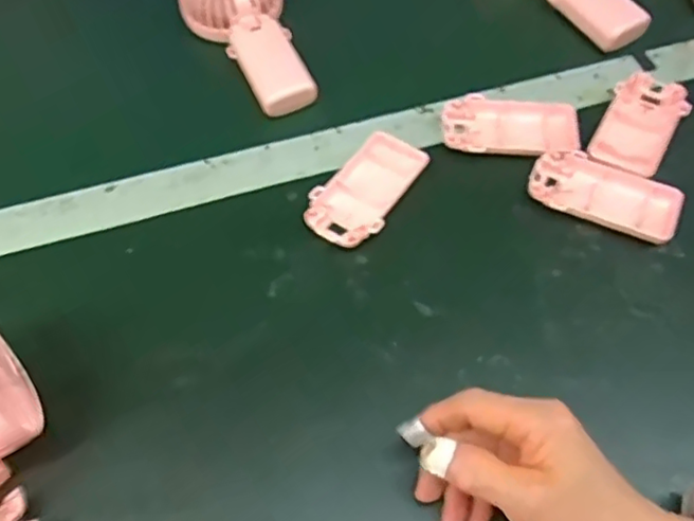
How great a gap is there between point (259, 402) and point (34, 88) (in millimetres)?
427

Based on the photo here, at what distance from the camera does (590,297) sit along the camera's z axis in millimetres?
427

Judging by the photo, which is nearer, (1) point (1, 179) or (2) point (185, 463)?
(2) point (185, 463)

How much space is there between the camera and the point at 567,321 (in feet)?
1.39

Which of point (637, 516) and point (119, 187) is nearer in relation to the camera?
point (637, 516)

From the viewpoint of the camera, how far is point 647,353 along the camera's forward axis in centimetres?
41.0

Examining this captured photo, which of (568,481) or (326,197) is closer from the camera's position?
(568,481)

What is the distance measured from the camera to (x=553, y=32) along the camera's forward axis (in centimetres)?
61.0

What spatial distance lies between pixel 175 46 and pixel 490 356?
1.472 ft

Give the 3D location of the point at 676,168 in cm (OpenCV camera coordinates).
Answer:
(23.7, -6.6, 48.0)

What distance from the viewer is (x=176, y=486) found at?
1.314 feet

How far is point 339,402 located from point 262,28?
12.80 inches

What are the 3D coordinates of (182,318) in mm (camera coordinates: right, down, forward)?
(-109, 38, 441)

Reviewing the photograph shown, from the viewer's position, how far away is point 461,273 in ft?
1.45

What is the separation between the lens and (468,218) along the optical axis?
1.498 feet

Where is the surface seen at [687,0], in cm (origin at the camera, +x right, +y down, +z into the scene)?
(31.4, -24.0, 61.7)

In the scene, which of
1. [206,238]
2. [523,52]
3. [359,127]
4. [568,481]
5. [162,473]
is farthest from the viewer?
[523,52]

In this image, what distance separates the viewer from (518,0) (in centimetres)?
62.2

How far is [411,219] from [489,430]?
0.554 feet

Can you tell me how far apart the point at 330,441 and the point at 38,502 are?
0.17 metres

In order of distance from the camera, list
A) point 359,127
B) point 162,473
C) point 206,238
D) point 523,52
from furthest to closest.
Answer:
point 523,52 → point 359,127 → point 206,238 → point 162,473

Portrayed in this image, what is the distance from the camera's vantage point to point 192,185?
483 millimetres

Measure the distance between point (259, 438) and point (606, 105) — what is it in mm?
355
